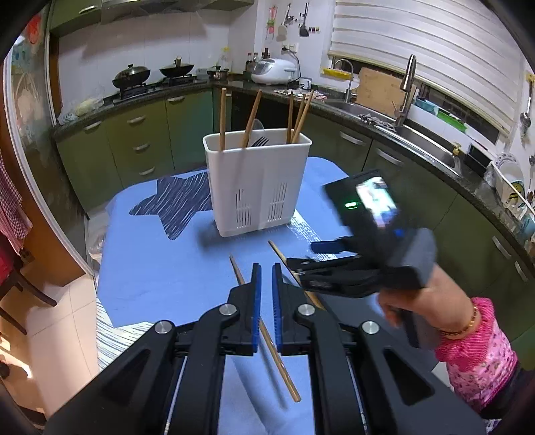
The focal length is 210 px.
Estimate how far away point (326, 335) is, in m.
0.064
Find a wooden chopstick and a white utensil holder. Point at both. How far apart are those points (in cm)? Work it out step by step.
Wooden chopstick: at (267, 338), depth ~ 22.5 cm
White utensil holder: at (257, 187), depth ~ 28.7 cm
Offset across the image ~ 19.3 cm
Depth offset = 28.7 - 22.5 = 6.2 cm
Straight-line distance = sqrt(offset across the image**2 + depth offset**2) = sqrt(19.3**2 + 6.2**2) = 20.3 cm
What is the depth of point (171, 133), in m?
1.384
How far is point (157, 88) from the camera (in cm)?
117.6
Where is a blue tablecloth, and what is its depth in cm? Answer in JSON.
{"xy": [160, 274], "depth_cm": 27.7}
